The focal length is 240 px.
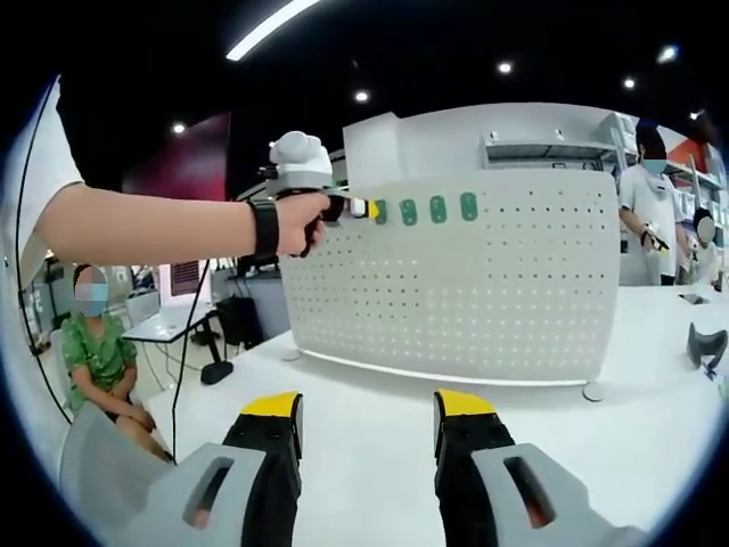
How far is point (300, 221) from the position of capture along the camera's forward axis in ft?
0.82

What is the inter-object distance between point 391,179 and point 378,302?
2442 millimetres

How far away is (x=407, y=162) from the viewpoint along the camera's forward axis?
8.714ft

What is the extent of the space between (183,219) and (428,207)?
34.2 centimetres

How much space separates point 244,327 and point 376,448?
8.320 ft

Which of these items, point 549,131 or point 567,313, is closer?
point 567,313

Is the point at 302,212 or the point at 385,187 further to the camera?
the point at 385,187

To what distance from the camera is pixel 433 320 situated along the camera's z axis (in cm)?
41.3

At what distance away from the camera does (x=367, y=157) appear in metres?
2.65

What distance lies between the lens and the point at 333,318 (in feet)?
1.73

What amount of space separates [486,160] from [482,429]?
2225 millimetres

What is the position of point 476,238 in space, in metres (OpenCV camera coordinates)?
(0.170, -0.067, 0.347)

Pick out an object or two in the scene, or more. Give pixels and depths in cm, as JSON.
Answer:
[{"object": "white table", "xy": [375, 376], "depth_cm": 47.1}, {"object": "pegboard", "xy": [456, 296], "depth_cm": 38.4}]

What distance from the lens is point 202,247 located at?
0.18 metres

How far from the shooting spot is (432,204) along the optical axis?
1.208ft

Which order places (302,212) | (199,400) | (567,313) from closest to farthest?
(302,212) < (567,313) < (199,400)

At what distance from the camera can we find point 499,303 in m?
0.35

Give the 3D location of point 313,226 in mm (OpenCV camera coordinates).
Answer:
(-69, -70, 293)
